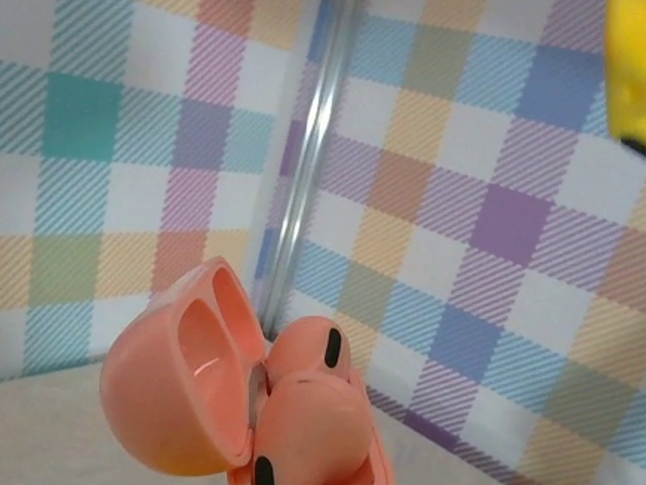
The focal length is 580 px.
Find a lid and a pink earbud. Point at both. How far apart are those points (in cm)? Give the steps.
Lid: pixel (182, 389), depth: about 6.3 cm
Pink earbud: pixel (314, 429), depth: about 7.0 cm
Offset across the image: about 1.5 cm
Depth offset = 7.0 - 6.3 = 0.7 cm
Distance = sqrt(offset across the image^2 + depth offset^2) = sqrt(1.5^2 + 0.7^2) = 1.7 cm
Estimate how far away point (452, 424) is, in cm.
85.3
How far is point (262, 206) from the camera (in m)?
0.928
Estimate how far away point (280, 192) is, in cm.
94.5
